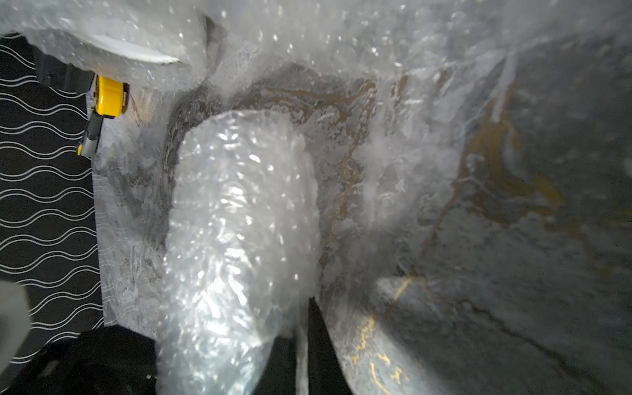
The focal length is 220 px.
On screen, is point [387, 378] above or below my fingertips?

below

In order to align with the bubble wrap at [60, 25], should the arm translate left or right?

left

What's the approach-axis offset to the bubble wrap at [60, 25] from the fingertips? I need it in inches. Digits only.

2.9

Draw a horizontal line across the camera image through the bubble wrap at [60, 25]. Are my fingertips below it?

yes

